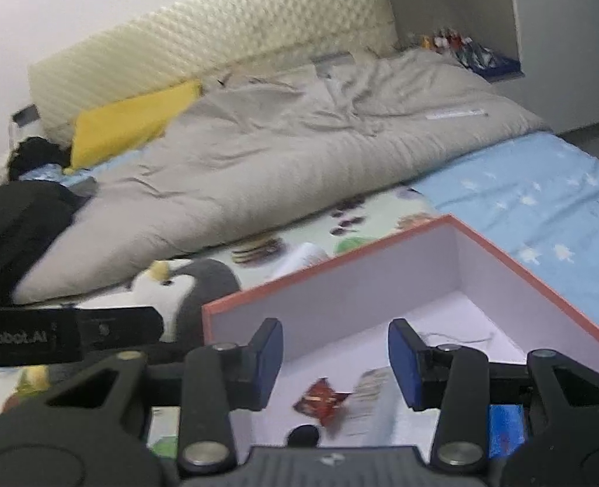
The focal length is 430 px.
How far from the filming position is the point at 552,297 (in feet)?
1.075

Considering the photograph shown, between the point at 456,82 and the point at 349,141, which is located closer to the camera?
the point at 349,141

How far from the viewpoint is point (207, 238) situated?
0.770m

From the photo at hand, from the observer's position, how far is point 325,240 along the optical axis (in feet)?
2.401

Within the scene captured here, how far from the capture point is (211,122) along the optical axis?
1.205 metres

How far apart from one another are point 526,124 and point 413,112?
29.8cm

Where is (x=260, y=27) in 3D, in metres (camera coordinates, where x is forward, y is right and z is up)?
(1.808, -0.193, 0.982)

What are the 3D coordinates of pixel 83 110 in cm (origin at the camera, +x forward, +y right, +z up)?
(186.6, -106.8, 63.3)

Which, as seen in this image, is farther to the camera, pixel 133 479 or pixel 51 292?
pixel 51 292

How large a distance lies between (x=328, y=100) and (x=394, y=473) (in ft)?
3.759

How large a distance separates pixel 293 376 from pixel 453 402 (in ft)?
1.488

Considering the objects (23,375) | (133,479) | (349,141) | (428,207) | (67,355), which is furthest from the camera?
(349,141)

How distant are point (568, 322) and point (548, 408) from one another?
1.033 ft

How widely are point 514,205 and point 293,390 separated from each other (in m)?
0.468

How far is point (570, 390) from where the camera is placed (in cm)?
7.2

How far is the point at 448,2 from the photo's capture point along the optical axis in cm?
184.8

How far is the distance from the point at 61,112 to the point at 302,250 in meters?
1.839

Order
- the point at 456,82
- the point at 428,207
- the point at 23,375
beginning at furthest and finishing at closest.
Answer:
the point at 456,82 → the point at 428,207 → the point at 23,375

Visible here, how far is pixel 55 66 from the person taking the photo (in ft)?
5.786

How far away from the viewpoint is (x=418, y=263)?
1.661 ft

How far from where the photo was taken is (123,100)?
185.7cm

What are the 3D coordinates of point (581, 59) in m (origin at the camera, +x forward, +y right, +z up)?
(1.641, 1.360, 0.891)

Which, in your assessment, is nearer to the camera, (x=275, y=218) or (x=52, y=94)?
(x=275, y=218)
